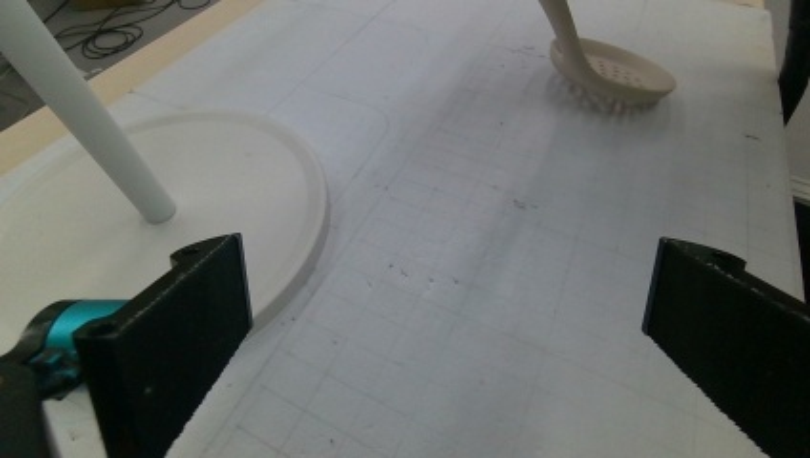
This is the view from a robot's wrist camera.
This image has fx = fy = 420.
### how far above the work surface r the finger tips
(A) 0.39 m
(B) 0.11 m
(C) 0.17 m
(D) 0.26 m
(B) 0.11 m

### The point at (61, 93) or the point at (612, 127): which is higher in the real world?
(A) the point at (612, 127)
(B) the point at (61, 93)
(B) the point at (61, 93)

